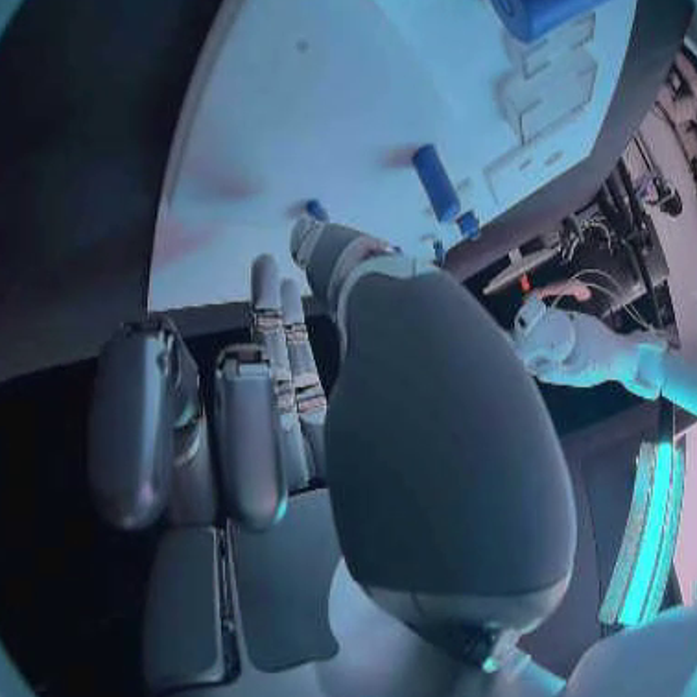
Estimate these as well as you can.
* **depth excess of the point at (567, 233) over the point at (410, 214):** 76.6 centimeters
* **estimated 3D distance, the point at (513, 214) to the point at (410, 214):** 25.6 centimeters
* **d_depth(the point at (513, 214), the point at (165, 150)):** 25.6 centimeters
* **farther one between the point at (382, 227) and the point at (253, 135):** the point at (382, 227)
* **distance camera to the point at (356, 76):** 8.4 centimeters
